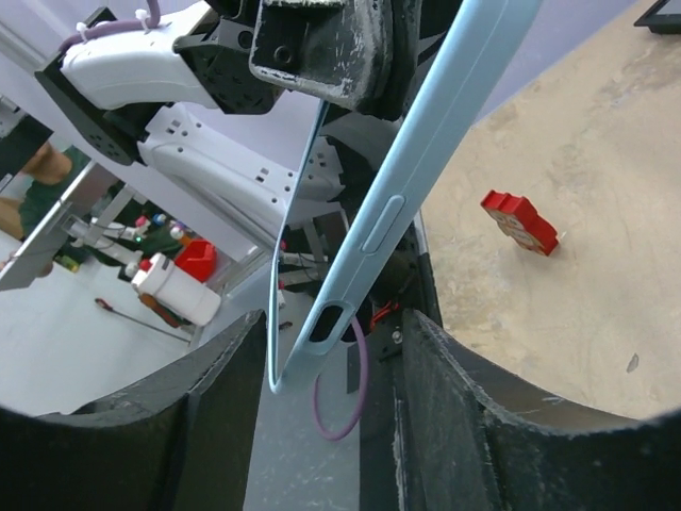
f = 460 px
far object point (273, 477) vs point (103, 273) ... Point (103, 273).
front-most of point (150, 172), point (475, 245) ... Point (475, 245).
point (306, 49) depth estimate ... 0.144 m.
distance camera to point (302, 426) ... 0.532 m.
point (619, 76) depth estimate ... 0.507 m.
line length point (103, 273) to point (306, 49) ... 3.192 m.
